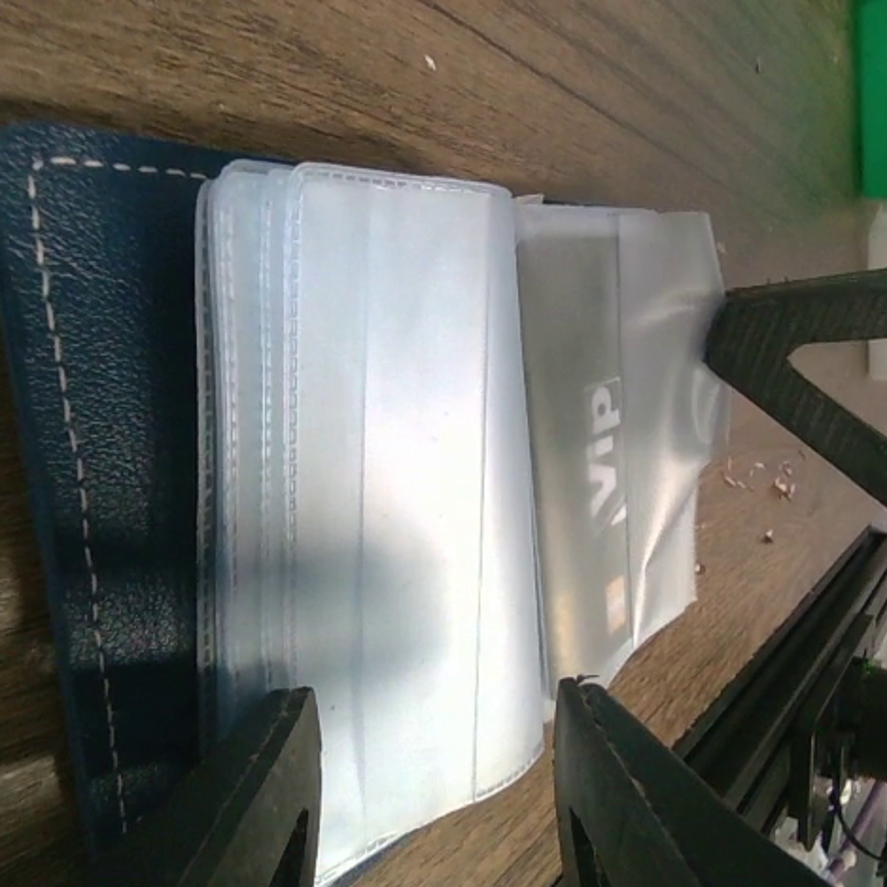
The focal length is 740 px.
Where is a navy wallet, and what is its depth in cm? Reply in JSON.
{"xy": [87, 207], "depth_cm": 7.1}
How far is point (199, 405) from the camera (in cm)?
8.0
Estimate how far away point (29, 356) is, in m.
0.069
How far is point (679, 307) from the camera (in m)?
0.150
